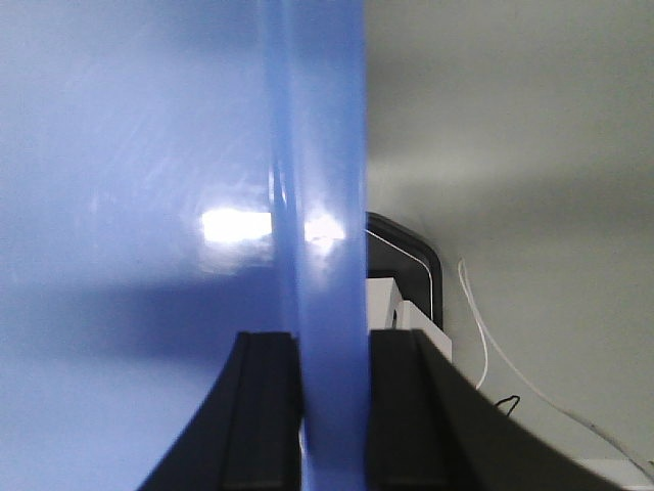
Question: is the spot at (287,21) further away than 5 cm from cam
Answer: yes

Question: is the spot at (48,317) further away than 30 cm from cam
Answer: no

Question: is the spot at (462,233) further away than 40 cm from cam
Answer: yes

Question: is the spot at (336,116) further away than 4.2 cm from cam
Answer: yes

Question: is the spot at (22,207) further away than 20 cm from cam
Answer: no

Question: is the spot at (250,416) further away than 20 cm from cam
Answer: no

